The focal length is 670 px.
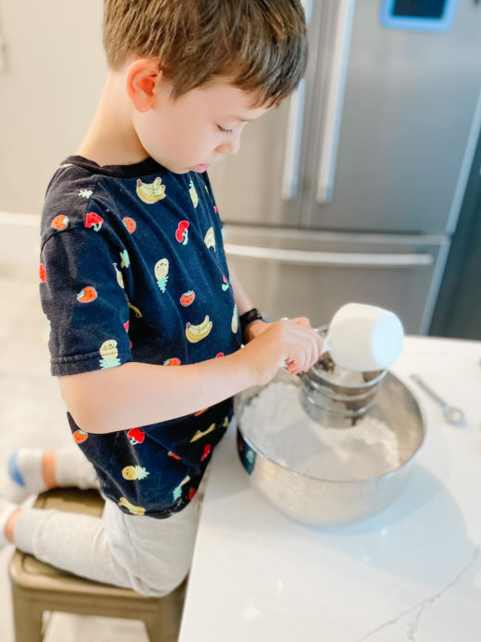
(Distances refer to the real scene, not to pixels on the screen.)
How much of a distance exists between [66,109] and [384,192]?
123cm

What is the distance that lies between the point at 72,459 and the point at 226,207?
1092mm

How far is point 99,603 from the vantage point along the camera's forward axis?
3.37ft

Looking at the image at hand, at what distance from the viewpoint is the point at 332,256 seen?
6.91 ft

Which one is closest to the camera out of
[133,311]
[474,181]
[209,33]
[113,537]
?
[209,33]

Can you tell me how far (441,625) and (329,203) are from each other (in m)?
1.47

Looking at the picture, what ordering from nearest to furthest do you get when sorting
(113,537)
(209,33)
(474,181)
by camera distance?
(209,33), (113,537), (474,181)

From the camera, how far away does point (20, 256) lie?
2754 mm

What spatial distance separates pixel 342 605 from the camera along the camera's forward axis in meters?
0.73

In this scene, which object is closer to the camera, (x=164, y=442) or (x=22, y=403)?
(x=164, y=442)

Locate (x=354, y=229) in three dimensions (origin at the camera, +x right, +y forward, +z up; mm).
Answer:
(355, 2074, 285)

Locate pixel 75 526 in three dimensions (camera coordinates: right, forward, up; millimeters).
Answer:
(-254, 1040, -318)

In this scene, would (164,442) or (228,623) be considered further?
(164,442)

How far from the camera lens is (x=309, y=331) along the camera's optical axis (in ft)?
2.61

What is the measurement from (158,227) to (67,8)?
5.94 feet

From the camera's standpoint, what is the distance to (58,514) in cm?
107

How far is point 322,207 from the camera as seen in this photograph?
2031 millimetres

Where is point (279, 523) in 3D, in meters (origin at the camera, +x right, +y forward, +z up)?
(0.05, 0.82, -0.25)

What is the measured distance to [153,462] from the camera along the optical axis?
0.91m

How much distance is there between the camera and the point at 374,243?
208 cm

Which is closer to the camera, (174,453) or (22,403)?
(174,453)

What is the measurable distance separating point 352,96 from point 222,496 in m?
1.35

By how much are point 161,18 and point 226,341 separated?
0.44 metres
